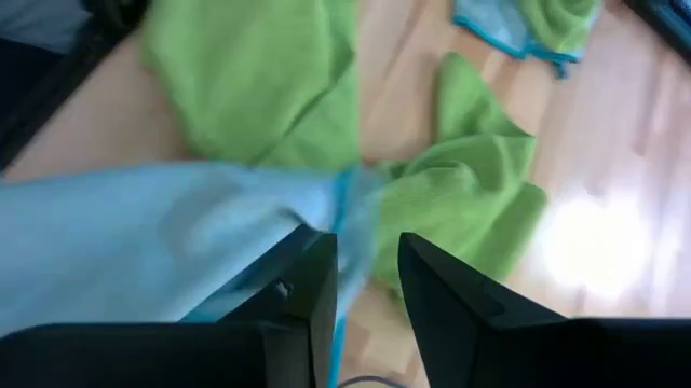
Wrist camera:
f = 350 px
(1) Are the gripper fingertips closer than 50 cm to the green towel at pixel (559, 17)? Return JSON.
Solution: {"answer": true}
